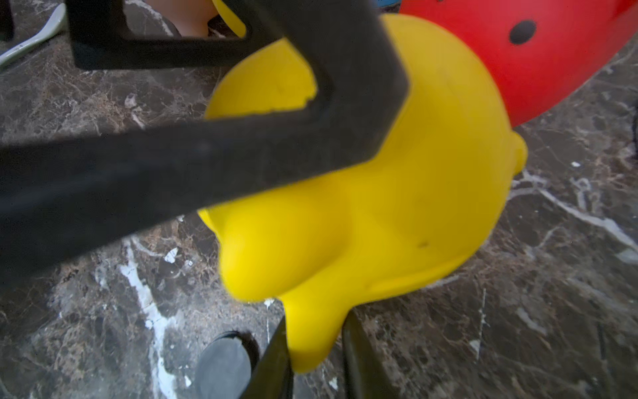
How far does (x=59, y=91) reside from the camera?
223mm

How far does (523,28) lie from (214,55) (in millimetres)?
126

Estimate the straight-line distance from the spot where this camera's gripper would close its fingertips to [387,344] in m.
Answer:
0.055

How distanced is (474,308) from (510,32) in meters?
0.126

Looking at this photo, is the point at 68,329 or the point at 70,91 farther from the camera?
the point at 70,91

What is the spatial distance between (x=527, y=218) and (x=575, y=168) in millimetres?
48

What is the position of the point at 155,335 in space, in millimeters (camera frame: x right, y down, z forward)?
(-102, 80, 140)

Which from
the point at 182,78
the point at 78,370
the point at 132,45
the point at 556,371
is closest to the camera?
the point at 132,45

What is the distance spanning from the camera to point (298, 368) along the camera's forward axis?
0.083m

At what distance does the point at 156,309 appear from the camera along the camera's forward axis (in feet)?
0.475

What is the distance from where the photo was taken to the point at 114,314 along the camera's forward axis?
0.147 m

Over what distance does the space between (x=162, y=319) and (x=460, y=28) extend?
8.65 inches

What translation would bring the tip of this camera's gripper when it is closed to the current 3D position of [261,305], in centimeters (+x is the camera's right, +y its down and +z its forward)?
(-3.5, 1.1, 4.3)

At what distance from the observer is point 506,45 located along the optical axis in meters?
0.091

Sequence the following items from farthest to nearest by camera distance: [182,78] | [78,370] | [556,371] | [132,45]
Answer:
[182,78], [78,370], [556,371], [132,45]

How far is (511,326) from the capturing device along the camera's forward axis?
121 mm

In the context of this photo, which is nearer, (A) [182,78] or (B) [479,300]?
(B) [479,300]

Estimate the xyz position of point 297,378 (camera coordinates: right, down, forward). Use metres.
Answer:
(-0.011, 0.093, 0.124)

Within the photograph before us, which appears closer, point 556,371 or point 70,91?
point 556,371

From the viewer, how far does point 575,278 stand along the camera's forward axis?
0.125 metres

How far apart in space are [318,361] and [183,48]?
0.130 meters

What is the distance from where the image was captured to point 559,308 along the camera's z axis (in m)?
0.121

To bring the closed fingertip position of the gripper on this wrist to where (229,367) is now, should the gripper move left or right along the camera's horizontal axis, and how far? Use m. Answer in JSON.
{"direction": "left", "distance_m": 0.050}

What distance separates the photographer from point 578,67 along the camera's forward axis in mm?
92

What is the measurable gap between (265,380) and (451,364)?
0.109 meters

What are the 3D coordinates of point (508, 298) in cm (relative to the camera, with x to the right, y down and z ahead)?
(10.7, 5.2, 12.5)

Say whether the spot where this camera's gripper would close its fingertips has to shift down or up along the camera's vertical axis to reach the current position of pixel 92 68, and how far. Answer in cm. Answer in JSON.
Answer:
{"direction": "up", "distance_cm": 9.9}
